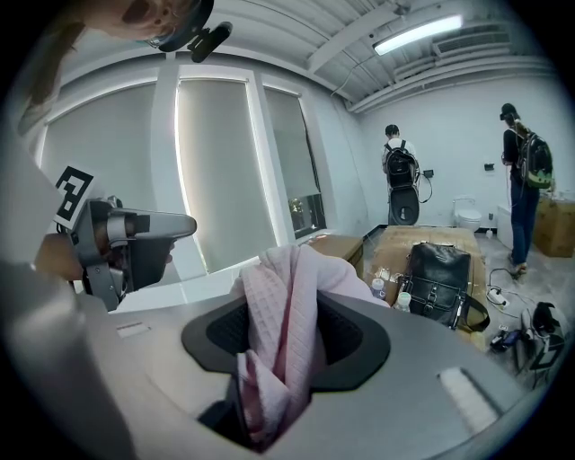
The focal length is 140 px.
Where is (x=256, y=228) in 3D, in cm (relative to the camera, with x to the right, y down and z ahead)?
(-31.0, 3.2, 134.9)

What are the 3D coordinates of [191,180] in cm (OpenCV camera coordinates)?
(-81.2, -38.6, 98.7)

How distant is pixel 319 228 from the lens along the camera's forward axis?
6.503 feet

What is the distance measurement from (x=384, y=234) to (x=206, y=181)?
139.3 cm

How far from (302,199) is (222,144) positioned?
120.1cm

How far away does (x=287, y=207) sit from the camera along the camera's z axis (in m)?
1.301

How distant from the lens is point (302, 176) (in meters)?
1.698

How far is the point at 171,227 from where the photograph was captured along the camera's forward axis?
13.1 centimetres

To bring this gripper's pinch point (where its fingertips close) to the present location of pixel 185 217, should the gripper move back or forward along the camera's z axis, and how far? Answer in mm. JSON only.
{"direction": "forward", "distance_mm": 42}

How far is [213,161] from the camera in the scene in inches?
42.33

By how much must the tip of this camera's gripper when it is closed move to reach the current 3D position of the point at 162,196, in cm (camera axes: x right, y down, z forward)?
(-89.0, -26.3, 65.4)

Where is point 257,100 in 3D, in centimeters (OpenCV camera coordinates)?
(-30.7, -129.0, 108.6)

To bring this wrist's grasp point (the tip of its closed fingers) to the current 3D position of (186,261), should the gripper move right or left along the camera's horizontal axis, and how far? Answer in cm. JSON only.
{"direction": "left", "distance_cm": 74.9}

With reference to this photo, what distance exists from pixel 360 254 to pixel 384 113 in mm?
2698

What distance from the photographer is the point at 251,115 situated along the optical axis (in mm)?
1212

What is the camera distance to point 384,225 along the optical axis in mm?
2447

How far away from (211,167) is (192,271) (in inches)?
35.17

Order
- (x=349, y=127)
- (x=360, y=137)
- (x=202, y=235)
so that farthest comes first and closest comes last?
(x=360, y=137), (x=349, y=127), (x=202, y=235)

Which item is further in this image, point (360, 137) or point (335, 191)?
point (360, 137)

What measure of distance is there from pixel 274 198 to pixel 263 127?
2.338 feet

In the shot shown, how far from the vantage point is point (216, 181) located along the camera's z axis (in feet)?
3.640

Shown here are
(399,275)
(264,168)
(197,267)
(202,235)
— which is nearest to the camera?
(399,275)

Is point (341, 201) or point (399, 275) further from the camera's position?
point (341, 201)

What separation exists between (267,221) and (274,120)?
1.236 metres

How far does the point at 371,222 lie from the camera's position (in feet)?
7.657

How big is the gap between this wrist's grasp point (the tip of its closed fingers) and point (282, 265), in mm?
27

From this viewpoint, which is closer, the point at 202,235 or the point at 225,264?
the point at 202,235
